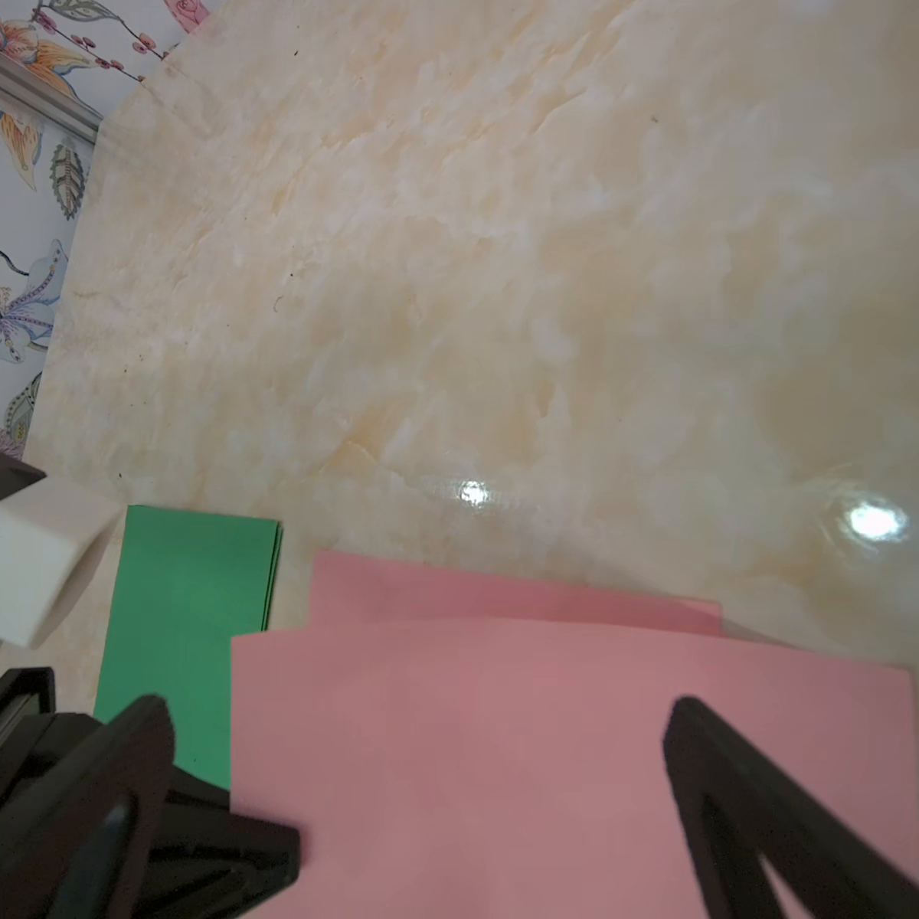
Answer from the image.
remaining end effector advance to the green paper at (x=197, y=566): 8.1 inches.
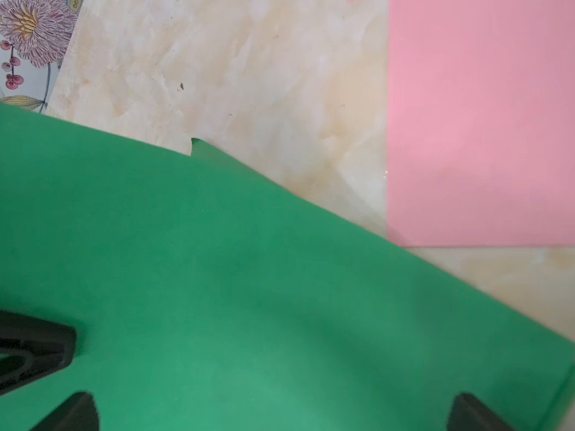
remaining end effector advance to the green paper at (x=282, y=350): 1.5 inches.
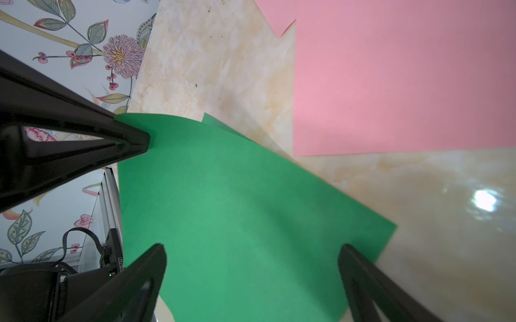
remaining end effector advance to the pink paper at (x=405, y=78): 1.3 inches.
